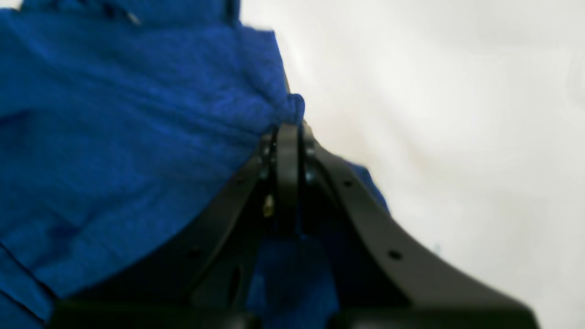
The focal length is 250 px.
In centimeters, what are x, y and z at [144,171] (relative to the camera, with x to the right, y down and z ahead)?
(-8.5, 0.4, 14.3)

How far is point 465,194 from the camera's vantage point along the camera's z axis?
16.6 cm

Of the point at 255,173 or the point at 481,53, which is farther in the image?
the point at 481,53

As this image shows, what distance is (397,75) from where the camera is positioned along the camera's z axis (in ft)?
0.51

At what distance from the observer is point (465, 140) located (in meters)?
0.16

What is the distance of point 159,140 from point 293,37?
0.329 feet

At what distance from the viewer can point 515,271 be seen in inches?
6.92

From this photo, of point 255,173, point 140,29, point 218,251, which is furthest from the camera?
point 140,29

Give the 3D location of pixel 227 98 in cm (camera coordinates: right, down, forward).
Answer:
(-3.4, -3.5, 13.1)

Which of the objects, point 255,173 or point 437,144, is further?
point 437,144

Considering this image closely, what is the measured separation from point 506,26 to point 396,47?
65 millimetres

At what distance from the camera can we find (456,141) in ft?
0.53

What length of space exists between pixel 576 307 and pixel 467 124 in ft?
0.54

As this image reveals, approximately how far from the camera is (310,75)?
0.516 ft

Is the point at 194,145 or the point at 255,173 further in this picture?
the point at 194,145

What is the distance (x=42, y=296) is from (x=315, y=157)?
0.695 ft

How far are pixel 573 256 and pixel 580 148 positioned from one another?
7.7cm

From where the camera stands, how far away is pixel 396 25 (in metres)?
0.15

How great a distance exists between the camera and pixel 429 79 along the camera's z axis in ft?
0.51

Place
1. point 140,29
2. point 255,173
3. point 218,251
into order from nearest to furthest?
point 218,251 → point 255,173 → point 140,29

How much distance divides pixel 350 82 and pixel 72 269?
21.6cm

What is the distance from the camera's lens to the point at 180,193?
0.14 meters

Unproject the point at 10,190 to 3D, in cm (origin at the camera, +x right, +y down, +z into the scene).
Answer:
(-17.5, 1.6, 15.1)
